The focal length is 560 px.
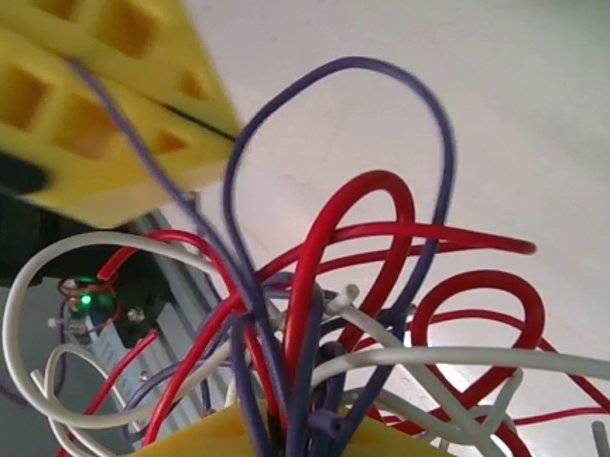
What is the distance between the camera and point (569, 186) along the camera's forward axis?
9.78 inches

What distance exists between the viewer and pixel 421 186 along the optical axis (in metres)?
0.300

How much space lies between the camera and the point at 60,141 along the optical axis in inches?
3.82

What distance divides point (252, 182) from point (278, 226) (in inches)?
1.76

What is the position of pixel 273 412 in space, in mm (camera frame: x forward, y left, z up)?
(70, 4, -23)

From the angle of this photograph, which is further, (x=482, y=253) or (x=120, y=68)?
(x=482, y=253)

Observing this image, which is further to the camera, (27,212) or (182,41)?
(27,212)

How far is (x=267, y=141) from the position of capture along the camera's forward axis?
1.279 ft

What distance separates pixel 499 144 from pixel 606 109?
49mm

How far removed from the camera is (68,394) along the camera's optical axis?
1.778 ft

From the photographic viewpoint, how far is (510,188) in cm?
26.7

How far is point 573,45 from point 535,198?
0.072 metres

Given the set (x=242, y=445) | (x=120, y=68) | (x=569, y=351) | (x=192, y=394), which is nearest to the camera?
(x=242, y=445)

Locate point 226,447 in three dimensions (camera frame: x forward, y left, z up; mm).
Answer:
(74, 11, -30)

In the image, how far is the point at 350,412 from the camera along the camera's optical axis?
0.240 feet

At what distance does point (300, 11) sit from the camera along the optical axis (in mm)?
388

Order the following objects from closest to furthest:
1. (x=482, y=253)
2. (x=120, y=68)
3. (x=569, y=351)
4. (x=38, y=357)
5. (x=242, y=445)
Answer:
(x=242, y=445)
(x=120, y=68)
(x=569, y=351)
(x=482, y=253)
(x=38, y=357)

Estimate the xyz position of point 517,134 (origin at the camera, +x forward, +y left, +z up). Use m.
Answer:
(0.268, -0.102, 0.045)

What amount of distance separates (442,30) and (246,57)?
0.547 ft

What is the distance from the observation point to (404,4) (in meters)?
0.327
